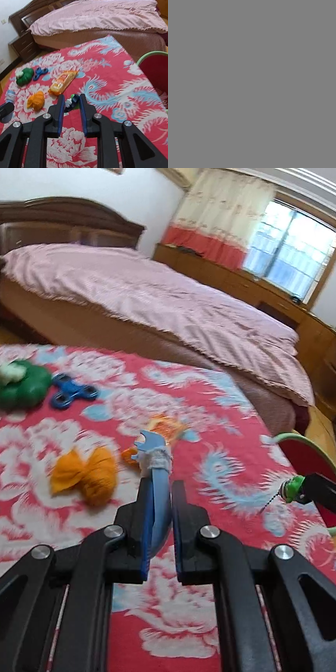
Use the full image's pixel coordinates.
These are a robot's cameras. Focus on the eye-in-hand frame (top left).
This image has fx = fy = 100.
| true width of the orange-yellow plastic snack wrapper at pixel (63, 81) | 4.1 centimetres |
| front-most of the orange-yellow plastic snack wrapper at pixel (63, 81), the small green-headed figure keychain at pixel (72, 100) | The small green-headed figure keychain |
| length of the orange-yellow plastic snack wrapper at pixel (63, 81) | 9.4 centimetres |
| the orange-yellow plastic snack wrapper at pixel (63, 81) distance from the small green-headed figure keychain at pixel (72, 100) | 16.3 centimetres |
